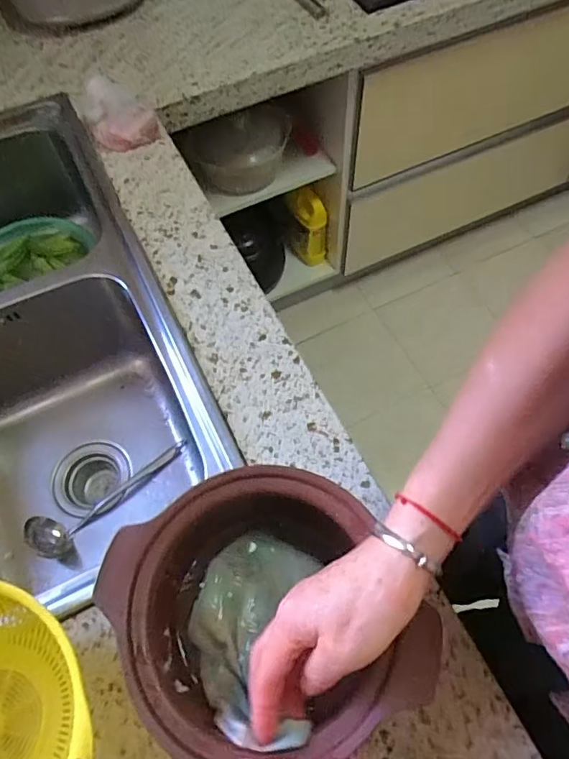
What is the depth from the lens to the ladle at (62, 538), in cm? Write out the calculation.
Edge pixels: (23, 533), (182, 451)
Actual span parallel to the image plane ≈ 24.8 cm
Span in pixels = √((182 − 23)² + (533 − 451)²) = 179 px
Focal length ≈ 520 px
Depth = focal length × actual span / span in pixels = 520 × 24.8 / 179 = 72.0 cm
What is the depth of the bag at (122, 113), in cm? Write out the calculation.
Edge pixels: (85, 84), (160, 137)
Actual span parallel to the image plane ≈ 13.1 cm
Span in pixels = √((160 − 85)² + (137 − 84)²) = 92 px
Depth = focal length × actual span / span in pixels = 520 × 13.1 / 92 = 74.0 cm
